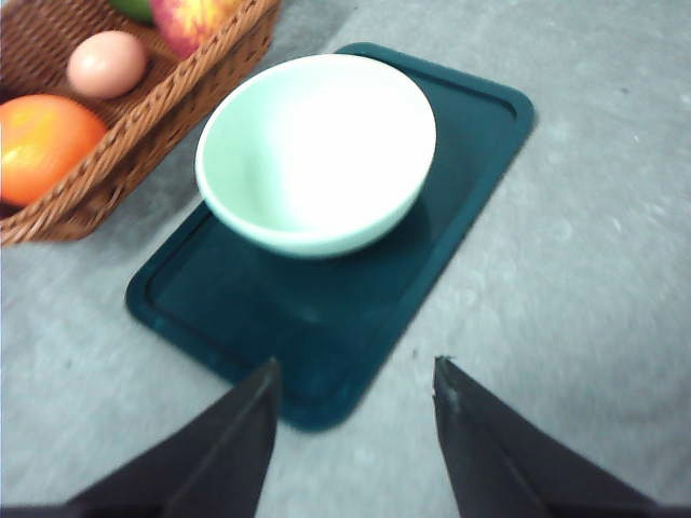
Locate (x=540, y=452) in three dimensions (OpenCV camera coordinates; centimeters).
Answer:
(3.0, 3.2, 8.0)

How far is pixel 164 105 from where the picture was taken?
1.000 feet

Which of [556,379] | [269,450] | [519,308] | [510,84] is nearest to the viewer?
[269,450]

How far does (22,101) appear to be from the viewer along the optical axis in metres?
0.308

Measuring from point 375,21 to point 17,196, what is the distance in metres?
0.296

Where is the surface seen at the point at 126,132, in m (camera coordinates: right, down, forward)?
(-0.137, -0.076, 0.295)

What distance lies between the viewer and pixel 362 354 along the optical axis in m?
0.270

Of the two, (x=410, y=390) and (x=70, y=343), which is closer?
(x=410, y=390)

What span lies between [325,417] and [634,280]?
0.615 ft

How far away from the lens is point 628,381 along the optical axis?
9.88 inches

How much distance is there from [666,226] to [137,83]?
0.388 metres

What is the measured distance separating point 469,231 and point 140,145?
22.2 cm

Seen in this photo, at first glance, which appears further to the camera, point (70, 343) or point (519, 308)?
point (70, 343)

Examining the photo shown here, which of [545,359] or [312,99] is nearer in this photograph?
[545,359]

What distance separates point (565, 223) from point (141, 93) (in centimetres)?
32.9

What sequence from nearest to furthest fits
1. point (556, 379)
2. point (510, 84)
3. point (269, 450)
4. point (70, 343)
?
1. point (269, 450)
2. point (556, 379)
3. point (70, 343)
4. point (510, 84)

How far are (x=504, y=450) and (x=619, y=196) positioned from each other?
0.888ft

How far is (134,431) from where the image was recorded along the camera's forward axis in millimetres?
270

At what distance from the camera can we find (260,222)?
29.1 centimetres

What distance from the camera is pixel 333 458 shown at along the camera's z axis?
0.824ft

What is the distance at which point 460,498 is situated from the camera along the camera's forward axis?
101 millimetres

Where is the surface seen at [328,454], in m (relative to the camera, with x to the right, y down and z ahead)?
(-0.013, 0.102, 0.252)

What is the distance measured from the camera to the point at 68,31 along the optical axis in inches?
15.77
